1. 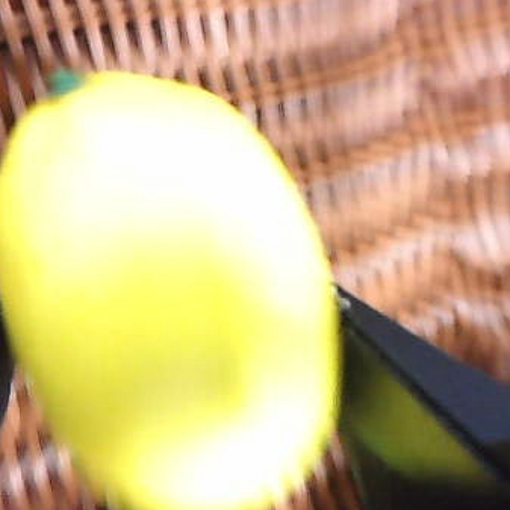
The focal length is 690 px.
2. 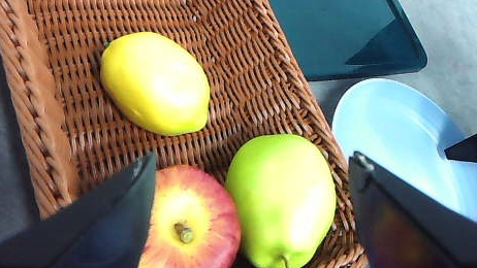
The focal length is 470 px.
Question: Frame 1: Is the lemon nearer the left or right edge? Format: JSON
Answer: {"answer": "left"}

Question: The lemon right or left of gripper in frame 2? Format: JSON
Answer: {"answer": "left"}

